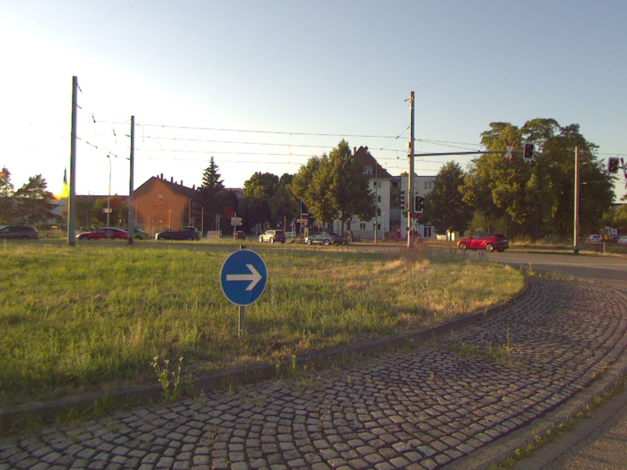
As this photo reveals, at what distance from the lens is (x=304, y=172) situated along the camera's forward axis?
68.8 meters

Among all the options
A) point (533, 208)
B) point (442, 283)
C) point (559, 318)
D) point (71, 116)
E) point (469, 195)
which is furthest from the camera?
point (533, 208)

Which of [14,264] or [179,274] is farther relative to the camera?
[14,264]

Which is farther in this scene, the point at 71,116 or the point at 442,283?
the point at 71,116

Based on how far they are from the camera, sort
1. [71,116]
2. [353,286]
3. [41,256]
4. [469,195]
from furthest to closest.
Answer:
[469,195]
[71,116]
[41,256]
[353,286]

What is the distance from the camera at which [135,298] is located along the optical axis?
685 cm

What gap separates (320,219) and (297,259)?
46.6 metres

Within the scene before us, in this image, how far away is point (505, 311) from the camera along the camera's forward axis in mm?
7805

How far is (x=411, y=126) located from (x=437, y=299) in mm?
19790

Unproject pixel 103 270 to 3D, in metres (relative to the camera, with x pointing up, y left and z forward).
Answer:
(-0.71, 4.37, 9.79)

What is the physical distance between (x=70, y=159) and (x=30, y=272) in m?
16.8

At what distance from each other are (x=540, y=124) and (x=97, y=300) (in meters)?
52.5

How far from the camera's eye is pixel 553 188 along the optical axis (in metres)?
49.7

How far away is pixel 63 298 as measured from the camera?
6811 mm

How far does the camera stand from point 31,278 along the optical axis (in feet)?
28.6

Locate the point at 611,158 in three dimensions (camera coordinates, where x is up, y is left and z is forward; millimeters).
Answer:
(4675, -18785, 30654)

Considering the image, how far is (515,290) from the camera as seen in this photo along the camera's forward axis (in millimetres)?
9613

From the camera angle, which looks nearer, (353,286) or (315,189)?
(353,286)

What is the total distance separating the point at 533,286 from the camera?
11.3 metres

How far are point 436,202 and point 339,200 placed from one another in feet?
42.9

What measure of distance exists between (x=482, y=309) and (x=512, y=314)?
48 cm

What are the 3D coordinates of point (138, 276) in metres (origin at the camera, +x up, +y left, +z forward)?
(-0.79, 3.50, 9.43)

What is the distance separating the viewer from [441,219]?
60757mm
